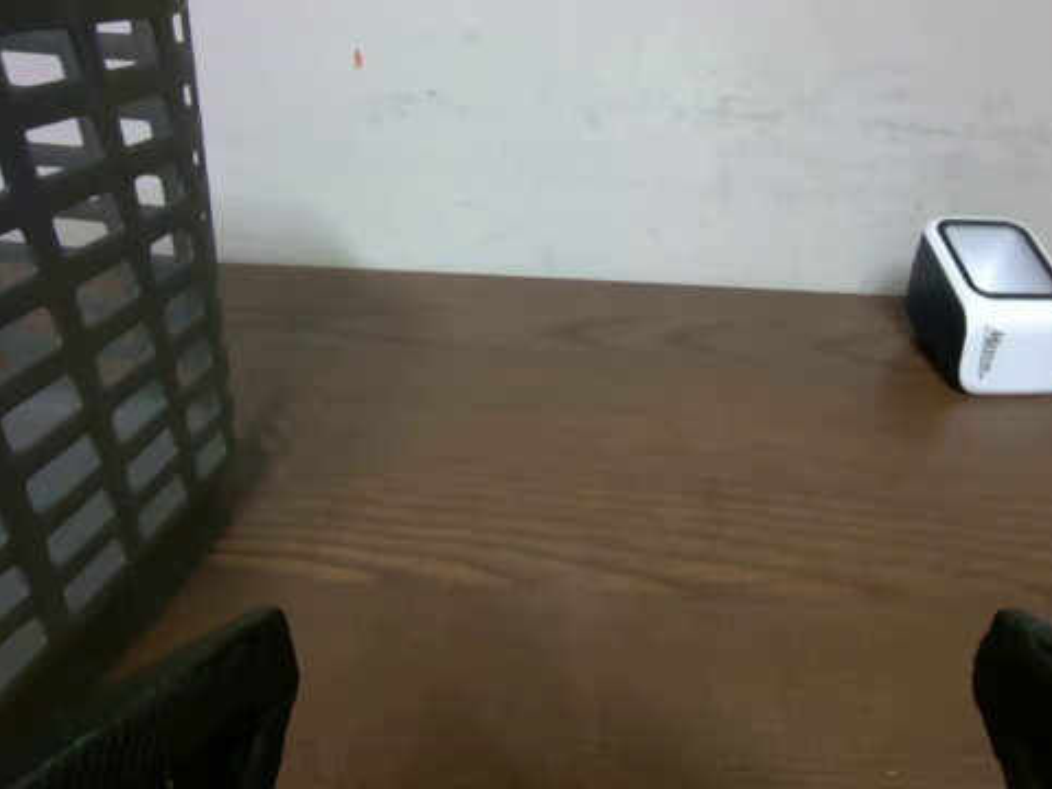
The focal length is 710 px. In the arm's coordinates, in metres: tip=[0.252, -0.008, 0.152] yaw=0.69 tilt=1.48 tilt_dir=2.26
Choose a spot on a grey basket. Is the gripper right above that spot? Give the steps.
Grey basket: at (82, 417)
Spot straight below the gripper: below the picture
Error right in the picture: about -0.174 m
Error up in the picture: about 0.124 m
Picture right, in the arm's axes = (cos(yaw), sin(yaw)) = (cos(0.69), sin(0.69)) = (0.771, 0.637)
Picture up, in the arm's axes = (-sin(yaw), cos(yaw)) = (-0.637, 0.771)
Move = error right * picture right + error up * picture up = -0.174 * (0.771, 0.637) + 0.124 * (-0.637, 0.771) = (-0.213, -0.015) m
New position = tip + move = (0.252, -0.008) + (-0.213, -0.015) = (0.039, -0.023) m
Distance to move = sqrt((-0.213)^2 + (-0.015)^2) = 0.214 m
Lined up (within 0.02 m)? 0.214 >= 0.02, so no
